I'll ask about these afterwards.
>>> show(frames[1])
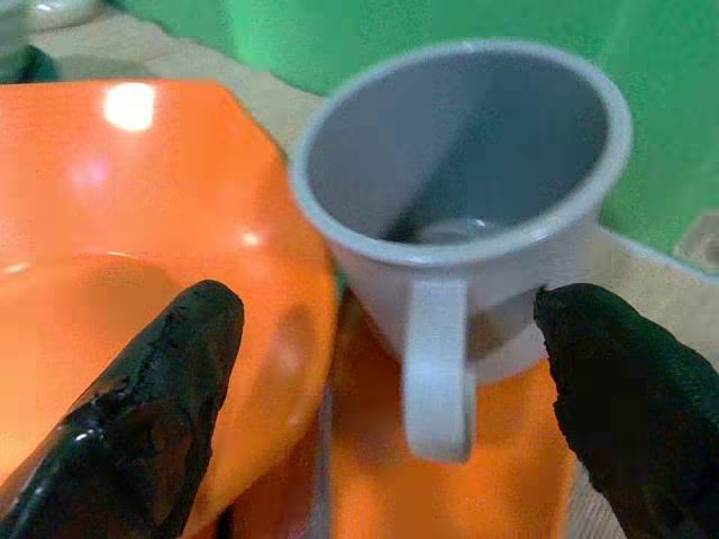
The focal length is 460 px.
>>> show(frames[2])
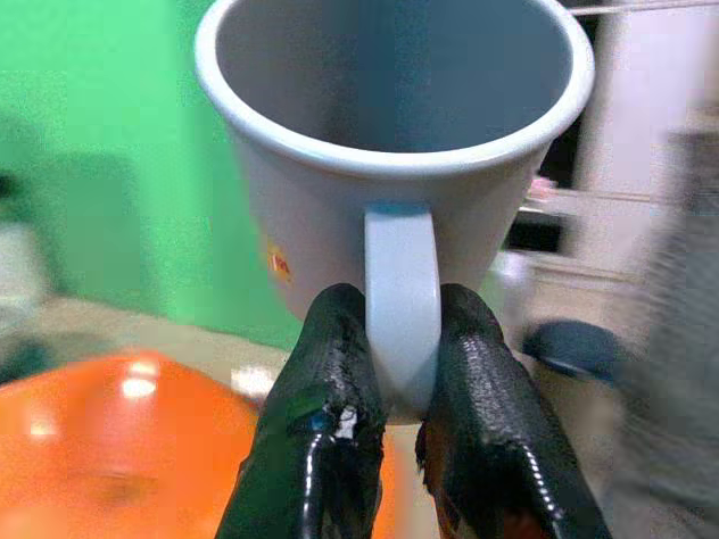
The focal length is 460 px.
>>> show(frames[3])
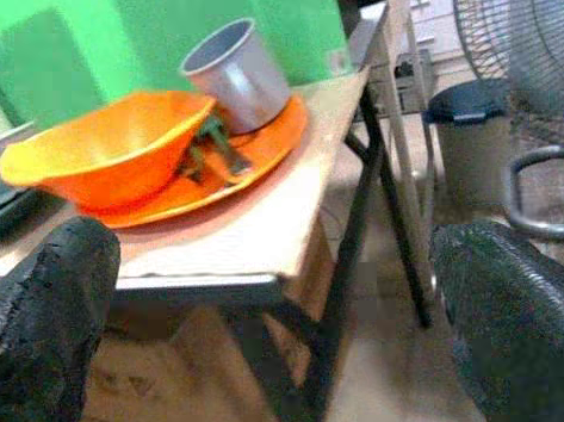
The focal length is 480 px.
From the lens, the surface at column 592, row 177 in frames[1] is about 10.3cm away.
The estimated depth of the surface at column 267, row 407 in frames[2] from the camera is 6.5cm.
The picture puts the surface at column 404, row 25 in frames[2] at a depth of 12.5cm.
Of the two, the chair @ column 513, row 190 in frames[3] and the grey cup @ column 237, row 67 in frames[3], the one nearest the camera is the grey cup.
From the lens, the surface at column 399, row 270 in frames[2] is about 7.7cm away.
